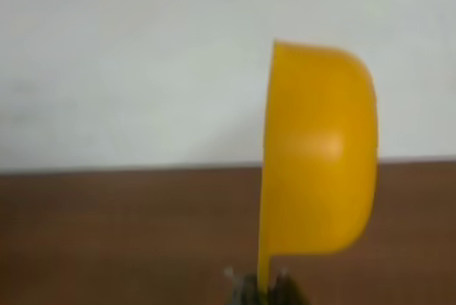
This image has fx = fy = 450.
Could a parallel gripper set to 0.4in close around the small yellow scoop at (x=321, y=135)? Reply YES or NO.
NO.
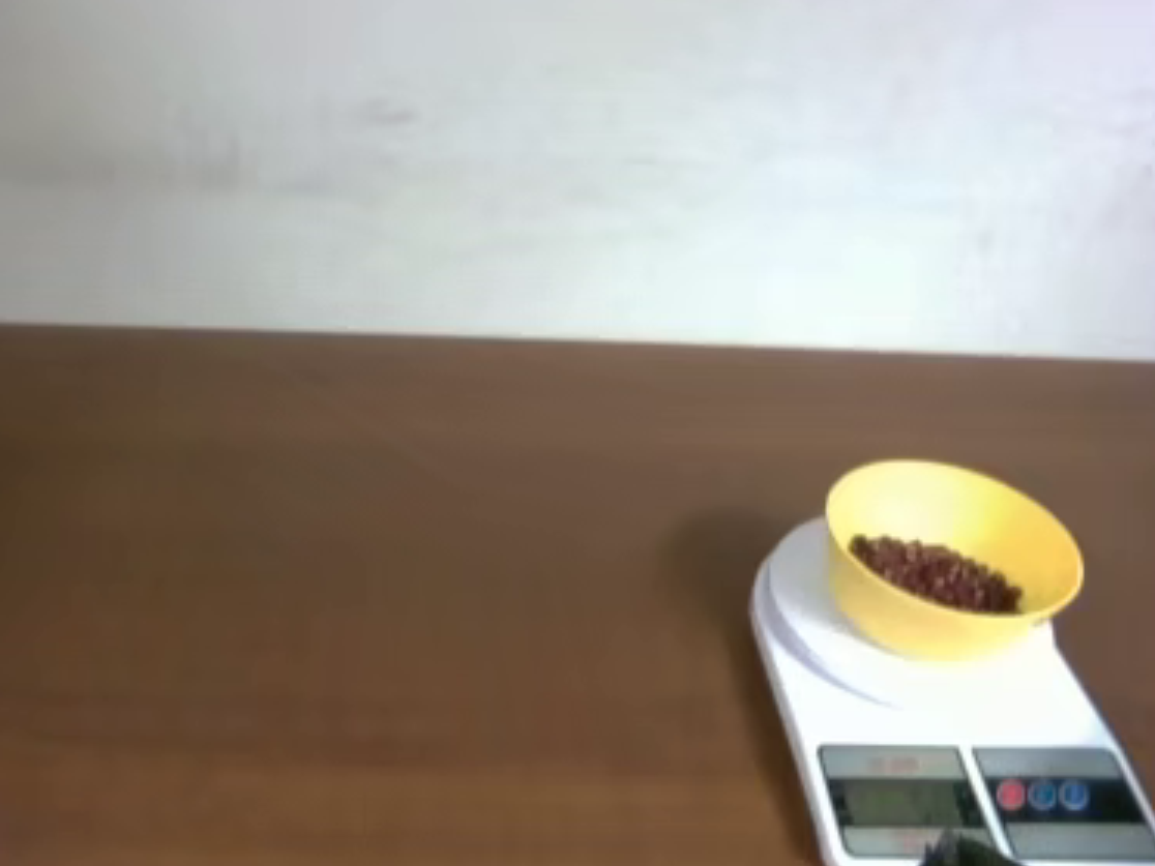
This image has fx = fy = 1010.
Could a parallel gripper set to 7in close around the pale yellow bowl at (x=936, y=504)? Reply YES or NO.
YES.
